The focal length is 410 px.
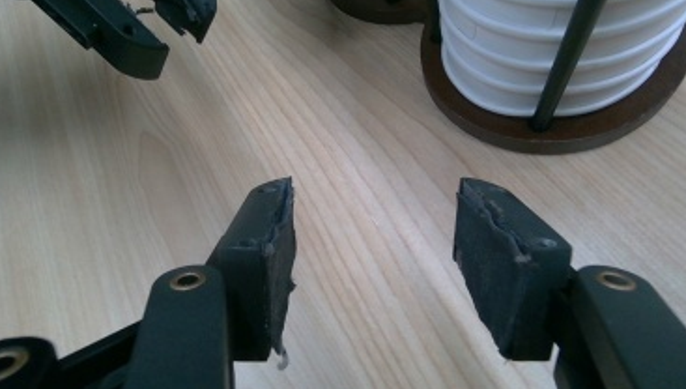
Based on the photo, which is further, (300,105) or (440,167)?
(300,105)

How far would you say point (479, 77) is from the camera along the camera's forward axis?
160 mm

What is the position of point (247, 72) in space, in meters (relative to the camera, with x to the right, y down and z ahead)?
(-0.055, -0.071, 0.234)

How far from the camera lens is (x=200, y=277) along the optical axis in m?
0.063

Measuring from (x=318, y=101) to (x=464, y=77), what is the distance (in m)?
0.077

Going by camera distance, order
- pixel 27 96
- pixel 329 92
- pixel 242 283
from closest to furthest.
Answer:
pixel 242 283 < pixel 329 92 < pixel 27 96

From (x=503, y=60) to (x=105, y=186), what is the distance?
21.5cm

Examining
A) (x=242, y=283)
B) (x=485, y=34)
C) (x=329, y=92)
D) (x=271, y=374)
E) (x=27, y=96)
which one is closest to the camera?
(x=242, y=283)

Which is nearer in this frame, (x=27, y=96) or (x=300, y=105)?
(x=300, y=105)

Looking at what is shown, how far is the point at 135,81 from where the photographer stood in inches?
10.21

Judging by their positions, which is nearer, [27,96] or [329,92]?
[329,92]

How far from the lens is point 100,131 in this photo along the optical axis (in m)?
0.249

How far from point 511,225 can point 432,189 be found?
100 millimetres

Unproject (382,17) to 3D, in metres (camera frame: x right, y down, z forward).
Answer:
(0.021, -0.094, 0.214)

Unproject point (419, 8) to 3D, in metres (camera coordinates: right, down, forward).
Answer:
(0.039, -0.094, 0.204)

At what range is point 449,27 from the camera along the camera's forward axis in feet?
0.511

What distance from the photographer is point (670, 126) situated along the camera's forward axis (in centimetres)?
15.9

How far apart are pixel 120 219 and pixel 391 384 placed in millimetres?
163

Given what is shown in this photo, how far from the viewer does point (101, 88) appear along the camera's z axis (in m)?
0.266

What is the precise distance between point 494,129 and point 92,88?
255 mm

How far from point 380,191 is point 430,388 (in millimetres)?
81

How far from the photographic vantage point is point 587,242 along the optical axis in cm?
15.1

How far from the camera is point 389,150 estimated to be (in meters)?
0.189
